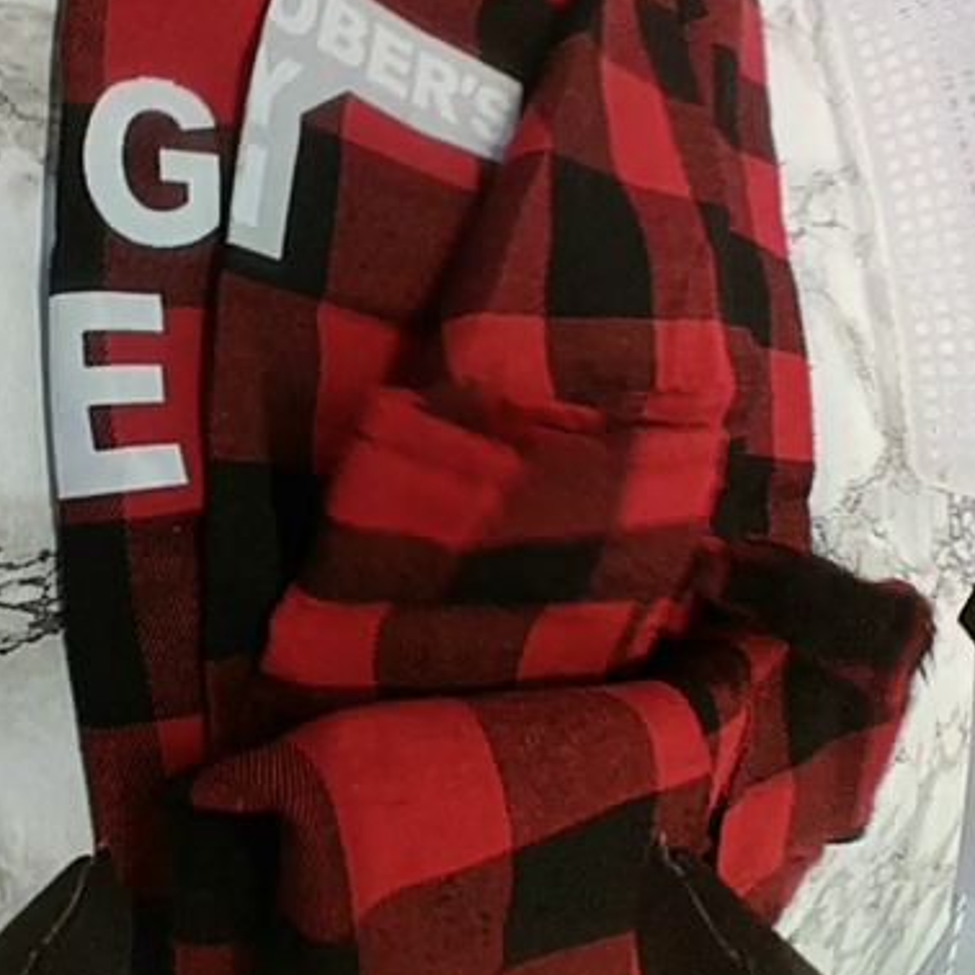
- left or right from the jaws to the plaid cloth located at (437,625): right
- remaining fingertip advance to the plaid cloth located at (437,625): 3.1 in
